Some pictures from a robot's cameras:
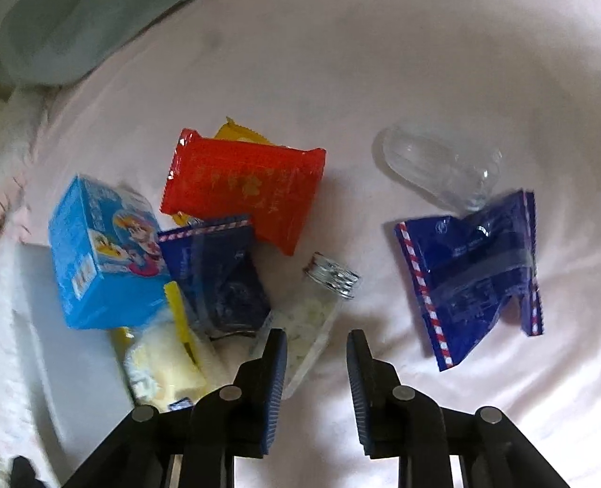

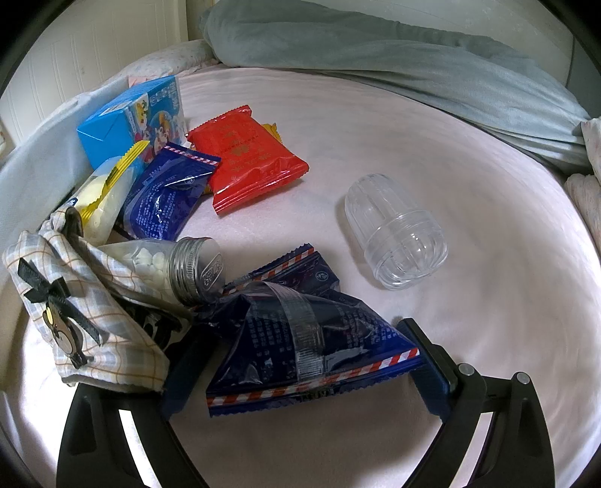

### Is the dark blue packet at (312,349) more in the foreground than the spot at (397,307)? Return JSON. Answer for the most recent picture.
{"estimate": true}

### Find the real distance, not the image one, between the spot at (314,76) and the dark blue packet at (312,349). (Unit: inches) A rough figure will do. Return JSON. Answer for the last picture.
{"estimate_in": 22}

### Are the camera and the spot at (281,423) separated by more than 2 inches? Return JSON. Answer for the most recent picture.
{"estimate": true}

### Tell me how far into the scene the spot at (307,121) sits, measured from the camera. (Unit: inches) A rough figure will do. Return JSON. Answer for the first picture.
{"estimate_in": 9}

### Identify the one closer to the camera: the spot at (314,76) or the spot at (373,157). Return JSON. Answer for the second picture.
{"estimate": "spot at (373,157)"}

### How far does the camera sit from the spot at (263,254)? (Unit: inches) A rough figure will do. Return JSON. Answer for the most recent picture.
{"estimate_in": 6}

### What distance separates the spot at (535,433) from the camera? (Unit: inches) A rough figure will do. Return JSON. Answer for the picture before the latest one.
{"estimate_in": 5}

